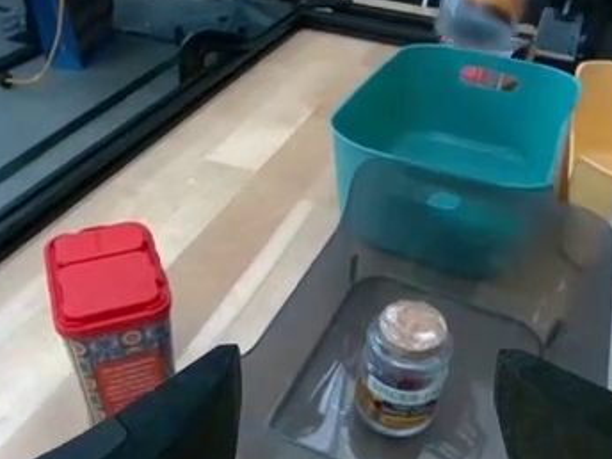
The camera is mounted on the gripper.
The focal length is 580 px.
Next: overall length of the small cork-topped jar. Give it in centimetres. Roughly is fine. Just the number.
7

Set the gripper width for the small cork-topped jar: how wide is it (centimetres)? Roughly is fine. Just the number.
4

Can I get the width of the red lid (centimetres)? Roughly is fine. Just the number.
5

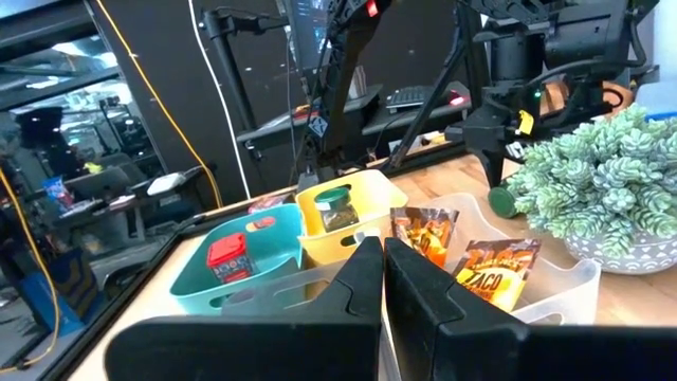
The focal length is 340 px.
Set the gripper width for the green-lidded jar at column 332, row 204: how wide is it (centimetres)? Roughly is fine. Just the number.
4

